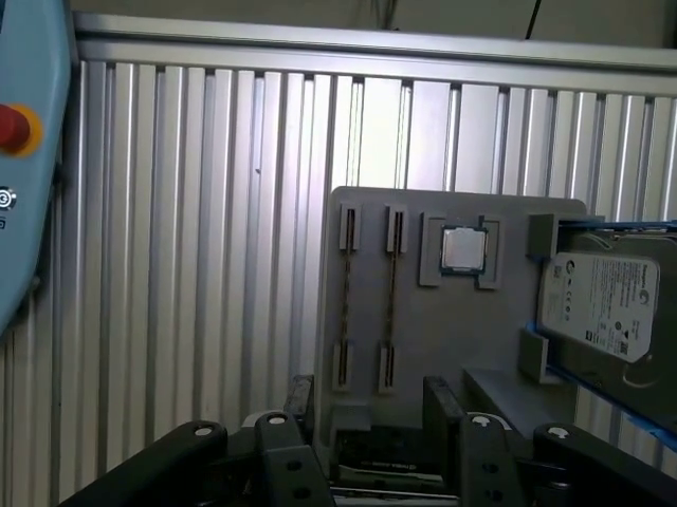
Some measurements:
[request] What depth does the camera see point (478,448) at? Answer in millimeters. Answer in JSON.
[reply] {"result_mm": 93}
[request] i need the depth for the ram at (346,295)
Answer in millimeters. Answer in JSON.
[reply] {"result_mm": 334}
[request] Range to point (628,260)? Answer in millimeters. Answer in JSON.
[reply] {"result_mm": 237}
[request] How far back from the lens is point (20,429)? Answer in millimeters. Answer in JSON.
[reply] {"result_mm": 349}
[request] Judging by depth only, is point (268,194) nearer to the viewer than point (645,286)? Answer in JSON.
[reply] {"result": false}
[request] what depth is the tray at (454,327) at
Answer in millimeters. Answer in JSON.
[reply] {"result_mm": 338}
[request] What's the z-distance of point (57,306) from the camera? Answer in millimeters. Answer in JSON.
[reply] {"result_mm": 344}
